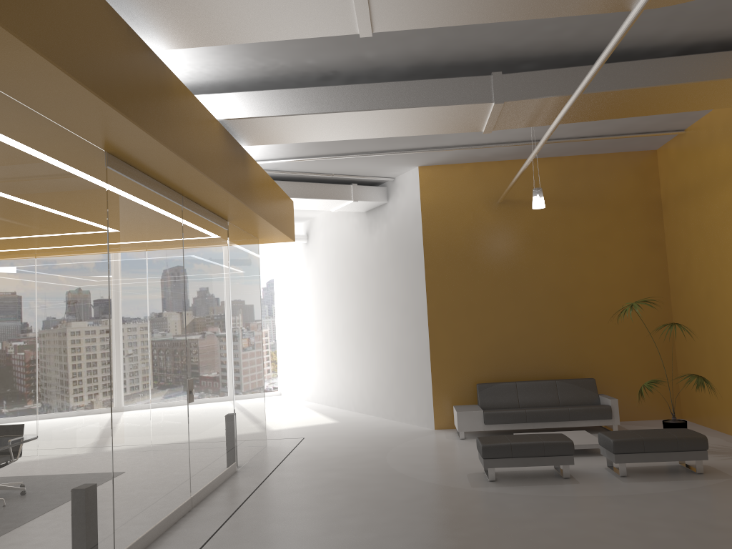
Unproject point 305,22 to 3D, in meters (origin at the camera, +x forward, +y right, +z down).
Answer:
(4.84, -0.46, -1.93)

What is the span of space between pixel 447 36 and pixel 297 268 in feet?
36.0

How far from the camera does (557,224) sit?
35.3ft

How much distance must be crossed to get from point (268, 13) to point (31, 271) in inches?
96.7

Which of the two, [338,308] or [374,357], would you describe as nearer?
[374,357]

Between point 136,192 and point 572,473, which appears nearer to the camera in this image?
point 136,192

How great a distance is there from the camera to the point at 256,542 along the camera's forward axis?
5.36 m

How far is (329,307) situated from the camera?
47.9ft

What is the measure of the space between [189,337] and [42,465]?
2.86m

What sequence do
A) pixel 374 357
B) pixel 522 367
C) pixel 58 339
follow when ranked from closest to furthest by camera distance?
pixel 58 339, pixel 522 367, pixel 374 357

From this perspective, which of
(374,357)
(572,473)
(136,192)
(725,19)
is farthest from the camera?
(374,357)

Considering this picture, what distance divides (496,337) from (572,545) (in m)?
5.89

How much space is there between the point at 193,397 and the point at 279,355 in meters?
11.2

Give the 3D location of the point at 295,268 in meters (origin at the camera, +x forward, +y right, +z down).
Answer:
(16.63, -1.85, -0.16)

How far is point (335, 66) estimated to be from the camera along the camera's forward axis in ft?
21.7

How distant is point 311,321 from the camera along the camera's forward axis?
616 inches

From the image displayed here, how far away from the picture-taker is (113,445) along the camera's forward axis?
194 inches

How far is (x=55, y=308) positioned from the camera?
422 centimetres

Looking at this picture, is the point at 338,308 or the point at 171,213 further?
the point at 338,308

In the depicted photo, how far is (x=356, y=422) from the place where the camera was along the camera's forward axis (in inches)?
471

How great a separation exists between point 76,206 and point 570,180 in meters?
8.44

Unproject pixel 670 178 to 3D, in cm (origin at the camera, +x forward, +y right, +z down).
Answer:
(1025, 493, -156)

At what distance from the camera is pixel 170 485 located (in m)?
6.03
